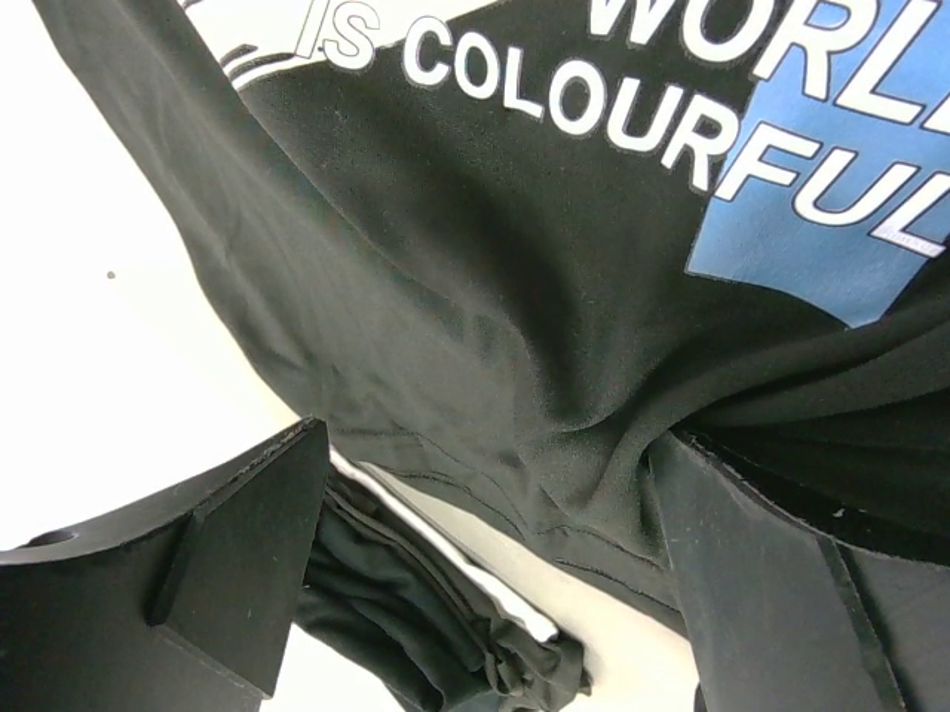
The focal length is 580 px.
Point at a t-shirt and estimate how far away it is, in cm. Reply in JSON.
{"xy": [512, 238], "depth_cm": 13.0}
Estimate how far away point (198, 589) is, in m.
0.08
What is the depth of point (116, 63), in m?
0.21
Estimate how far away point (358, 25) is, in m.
0.11
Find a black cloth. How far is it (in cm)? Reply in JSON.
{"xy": [383, 600], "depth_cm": 33.0}
